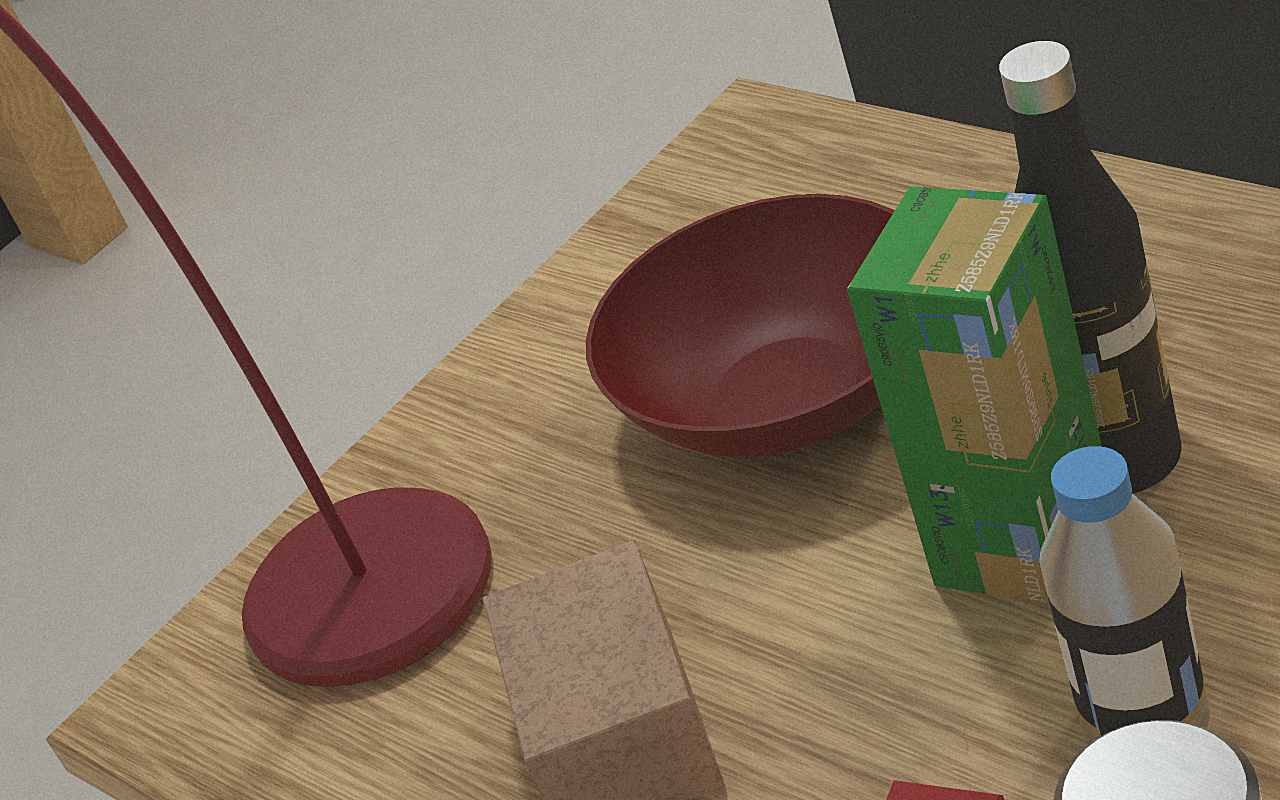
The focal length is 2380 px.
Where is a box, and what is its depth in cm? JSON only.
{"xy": [975, 378], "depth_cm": 101.3}
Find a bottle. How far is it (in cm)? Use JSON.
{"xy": [1095, 262], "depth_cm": 104.8}
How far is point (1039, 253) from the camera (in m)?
1.022
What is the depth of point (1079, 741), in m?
1.030
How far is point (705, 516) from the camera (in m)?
1.208
